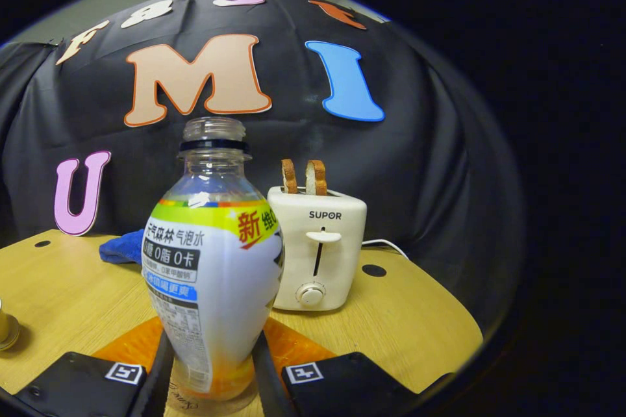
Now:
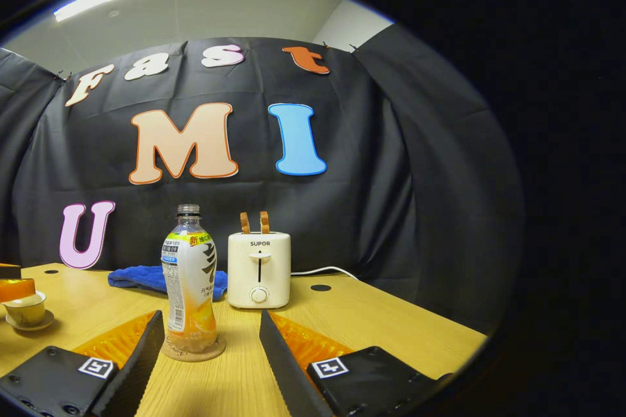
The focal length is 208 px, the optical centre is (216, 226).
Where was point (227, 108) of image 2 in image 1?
[252, 39]
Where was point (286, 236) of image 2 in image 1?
[360, 205]
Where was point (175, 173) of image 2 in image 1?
[185, 109]
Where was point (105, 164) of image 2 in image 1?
[98, 110]
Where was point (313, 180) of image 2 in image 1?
[370, 128]
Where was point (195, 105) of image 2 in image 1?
[209, 37]
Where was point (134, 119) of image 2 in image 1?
[130, 57]
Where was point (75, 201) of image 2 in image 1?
[67, 156]
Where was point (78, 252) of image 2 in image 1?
[72, 215]
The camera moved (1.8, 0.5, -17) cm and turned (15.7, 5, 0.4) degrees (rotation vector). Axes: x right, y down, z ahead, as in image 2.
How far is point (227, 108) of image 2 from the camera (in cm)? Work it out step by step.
Match in image 1: (252, 39)
Lens distortion: too large to triangulate
Depth ≈ 65.2 cm
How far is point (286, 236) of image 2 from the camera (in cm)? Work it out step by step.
Match in image 1: (360, 205)
Lens distortion: too large to triangulate
Depth ≈ 37.9 cm
